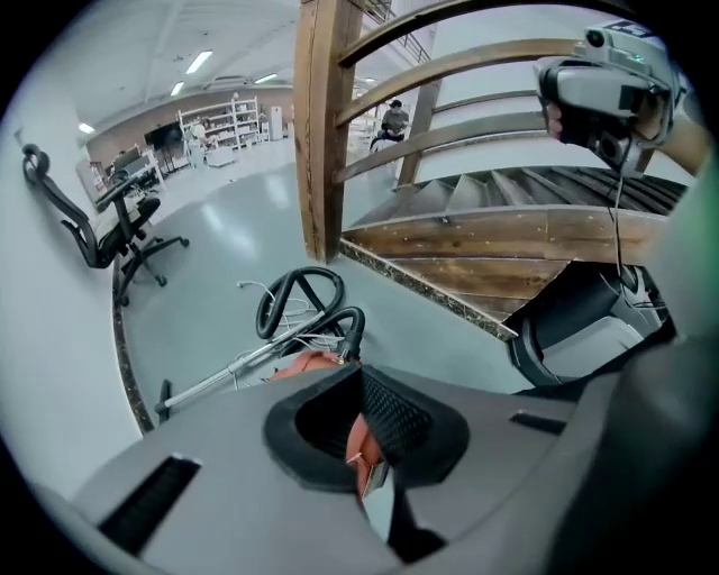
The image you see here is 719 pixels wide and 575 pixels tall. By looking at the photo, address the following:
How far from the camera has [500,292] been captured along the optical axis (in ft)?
2.094

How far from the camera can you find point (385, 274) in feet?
3.161

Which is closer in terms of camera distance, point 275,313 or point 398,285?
point 275,313

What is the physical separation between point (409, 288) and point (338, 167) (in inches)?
27.34

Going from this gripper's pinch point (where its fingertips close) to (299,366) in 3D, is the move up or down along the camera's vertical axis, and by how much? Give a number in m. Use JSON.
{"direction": "down", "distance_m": 0.079}

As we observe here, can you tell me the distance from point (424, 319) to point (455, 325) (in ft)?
0.595

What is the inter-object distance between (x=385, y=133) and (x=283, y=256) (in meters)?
3.340

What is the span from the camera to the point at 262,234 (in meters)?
1.116

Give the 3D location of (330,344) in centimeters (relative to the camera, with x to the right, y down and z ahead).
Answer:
(-11.9, 24.9, 66.9)

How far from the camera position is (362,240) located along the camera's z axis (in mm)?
919

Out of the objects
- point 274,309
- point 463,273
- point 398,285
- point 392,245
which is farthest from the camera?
point 398,285

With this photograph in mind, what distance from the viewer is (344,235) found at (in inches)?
37.86

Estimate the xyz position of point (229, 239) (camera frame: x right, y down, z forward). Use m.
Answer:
(-0.953, -0.324, 1.046)

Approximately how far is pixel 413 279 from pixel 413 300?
0.118 meters

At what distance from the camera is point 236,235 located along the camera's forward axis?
108.7 centimetres

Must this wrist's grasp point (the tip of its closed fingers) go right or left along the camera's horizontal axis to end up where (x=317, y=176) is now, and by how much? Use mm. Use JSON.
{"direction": "left", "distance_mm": 178}

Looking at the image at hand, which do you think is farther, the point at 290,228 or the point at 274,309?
the point at 290,228

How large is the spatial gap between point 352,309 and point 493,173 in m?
1.573

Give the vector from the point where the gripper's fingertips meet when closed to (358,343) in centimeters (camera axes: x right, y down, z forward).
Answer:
(-1.0, 10.0, 31.5)

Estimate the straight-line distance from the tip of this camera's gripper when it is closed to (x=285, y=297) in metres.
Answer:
0.478

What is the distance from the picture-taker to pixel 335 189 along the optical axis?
2.268 feet

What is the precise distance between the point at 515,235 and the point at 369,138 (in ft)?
15.502

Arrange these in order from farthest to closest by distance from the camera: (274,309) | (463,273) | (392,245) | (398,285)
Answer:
(398,285)
(392,245)
(463,273)
(274,309)

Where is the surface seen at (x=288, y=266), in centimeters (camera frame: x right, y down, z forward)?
(-41.7, -10.0, 94.2)

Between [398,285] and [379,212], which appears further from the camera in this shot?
[379,212]

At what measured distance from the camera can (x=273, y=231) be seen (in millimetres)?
1142

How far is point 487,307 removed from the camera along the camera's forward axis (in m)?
0.722
